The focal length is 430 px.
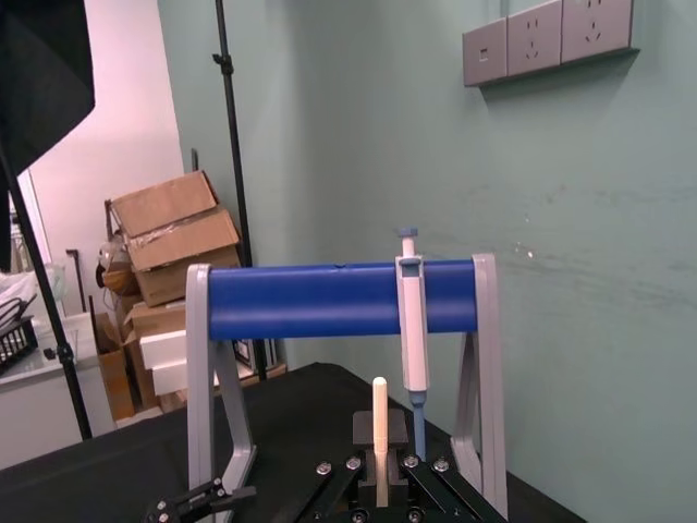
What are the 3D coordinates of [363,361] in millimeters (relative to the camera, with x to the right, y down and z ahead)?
(30, 268, 1241)

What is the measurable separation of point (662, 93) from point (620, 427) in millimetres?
489

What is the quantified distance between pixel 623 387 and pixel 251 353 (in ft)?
4.147

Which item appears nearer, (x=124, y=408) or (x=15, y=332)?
(x=15, y=332)

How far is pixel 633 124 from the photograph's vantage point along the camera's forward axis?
1.875 ft

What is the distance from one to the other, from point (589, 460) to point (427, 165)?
0.618 metres

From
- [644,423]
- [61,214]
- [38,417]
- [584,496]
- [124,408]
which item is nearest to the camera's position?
[644,423]

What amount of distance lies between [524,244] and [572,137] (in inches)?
7.41

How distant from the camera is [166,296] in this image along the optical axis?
65.23 inches

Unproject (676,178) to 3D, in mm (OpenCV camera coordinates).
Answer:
(415, -116, 544)

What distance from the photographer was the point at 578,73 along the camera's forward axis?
616mm

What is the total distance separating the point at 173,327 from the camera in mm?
1606

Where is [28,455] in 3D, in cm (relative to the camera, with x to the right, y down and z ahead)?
(-77.4, 44.8, 101.6)

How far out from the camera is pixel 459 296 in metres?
0.407

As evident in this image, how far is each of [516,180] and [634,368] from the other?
0.345 metres

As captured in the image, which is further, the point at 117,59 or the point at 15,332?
the point at 117,59

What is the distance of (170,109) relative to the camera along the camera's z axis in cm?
233.0

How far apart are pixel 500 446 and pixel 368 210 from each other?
76.2 centimetres

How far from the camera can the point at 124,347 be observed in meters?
1.955

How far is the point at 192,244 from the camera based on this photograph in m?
1.621

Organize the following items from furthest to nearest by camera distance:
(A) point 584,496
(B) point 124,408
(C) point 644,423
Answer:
(B) point 124,408 → (A) point 584,496 → (C) point 644,423

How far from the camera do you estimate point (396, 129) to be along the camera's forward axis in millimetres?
948

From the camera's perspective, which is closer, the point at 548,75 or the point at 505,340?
the point at 548,75
